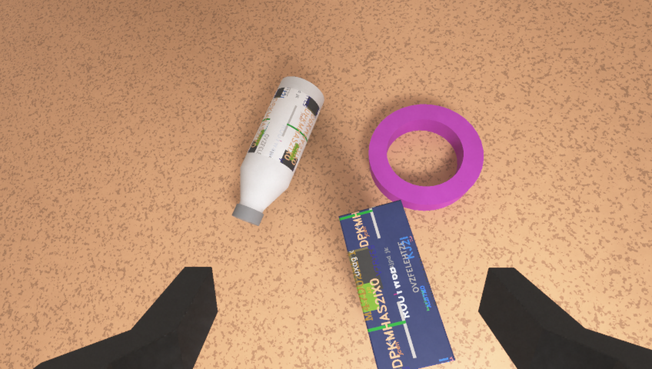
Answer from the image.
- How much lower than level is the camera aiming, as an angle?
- 69°
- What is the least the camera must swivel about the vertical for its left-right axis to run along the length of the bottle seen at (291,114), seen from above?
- 70°
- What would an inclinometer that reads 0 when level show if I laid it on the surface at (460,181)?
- 0°
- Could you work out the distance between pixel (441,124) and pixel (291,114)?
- 6.3 in
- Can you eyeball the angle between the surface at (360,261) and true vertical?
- 90°
